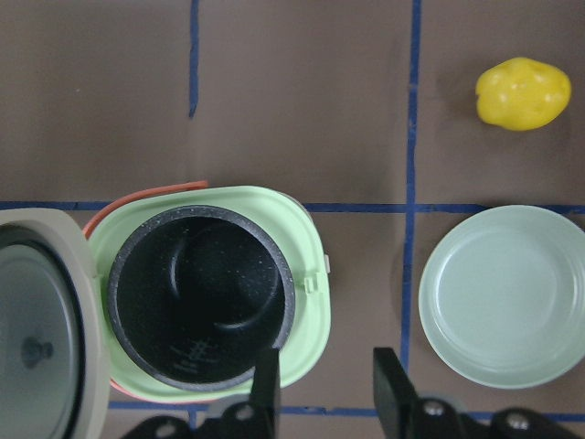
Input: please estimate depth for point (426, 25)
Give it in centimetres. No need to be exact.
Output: approx. 46 centimetres
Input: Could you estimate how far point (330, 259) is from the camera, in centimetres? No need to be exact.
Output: approx. 48 centimetres
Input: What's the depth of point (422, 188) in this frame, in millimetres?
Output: approx. 472 millimetres
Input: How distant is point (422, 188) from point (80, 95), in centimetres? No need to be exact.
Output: approx. 40 centimetres
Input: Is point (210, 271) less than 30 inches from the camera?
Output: yes
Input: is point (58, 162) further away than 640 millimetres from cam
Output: no
